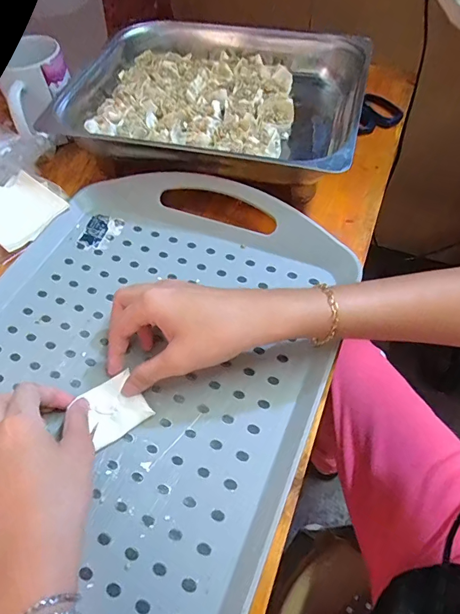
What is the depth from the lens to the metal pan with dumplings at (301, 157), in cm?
49.1
